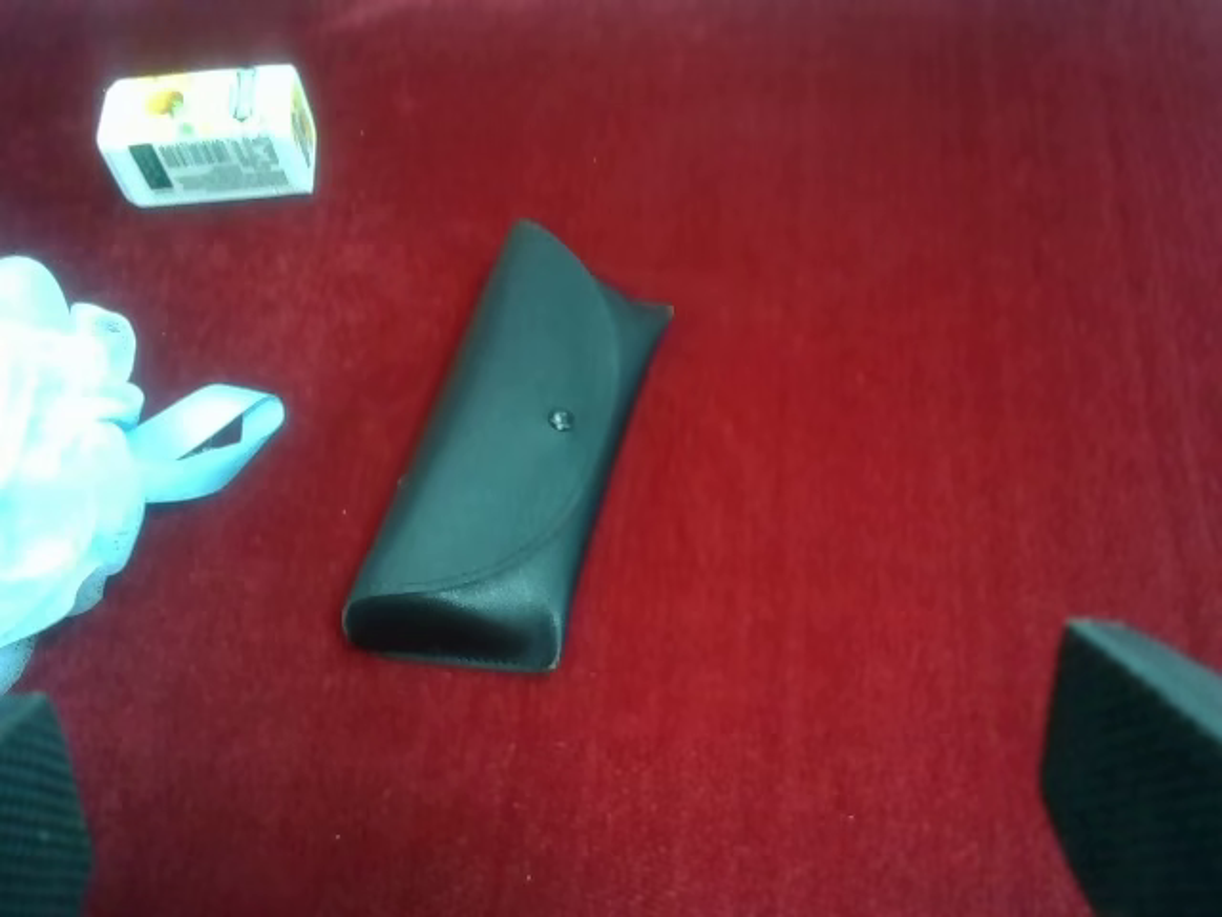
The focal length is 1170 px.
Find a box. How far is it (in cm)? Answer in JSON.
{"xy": [207, 134], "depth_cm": 46.5}
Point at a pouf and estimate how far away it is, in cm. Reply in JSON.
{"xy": [58, 461], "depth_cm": 34.7}
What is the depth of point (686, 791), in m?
0.36
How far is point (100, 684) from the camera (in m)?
0.39
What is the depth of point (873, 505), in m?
0.41
